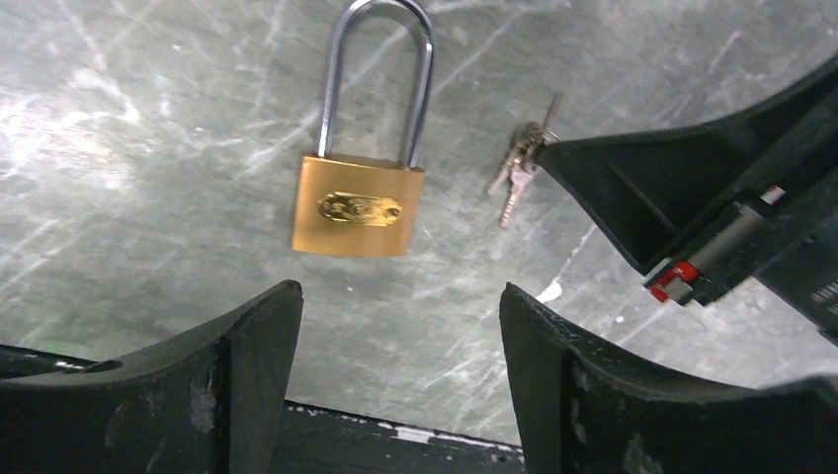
**Would it be false to say the brass padlock at (358, 203) is to the left of the keys at (519, 168) from the camera's view?**
No

**In a horizontally flipped copy of this photo, which side would the keys at (519, 168) be on compared with the brass padlock at (358, 203), right or left?**
Left

